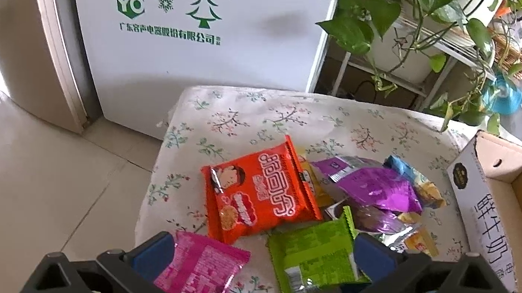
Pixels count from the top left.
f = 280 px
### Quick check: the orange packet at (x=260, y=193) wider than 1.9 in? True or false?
True.

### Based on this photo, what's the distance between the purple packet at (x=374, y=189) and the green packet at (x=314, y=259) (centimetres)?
8.2 cm.

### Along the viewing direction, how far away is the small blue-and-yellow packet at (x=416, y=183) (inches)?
10.6 in.

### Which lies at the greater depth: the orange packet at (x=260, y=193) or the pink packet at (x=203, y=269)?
The orange packet.

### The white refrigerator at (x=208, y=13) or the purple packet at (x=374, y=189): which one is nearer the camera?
The purple packet.

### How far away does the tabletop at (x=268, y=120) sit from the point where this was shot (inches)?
15.0 in.

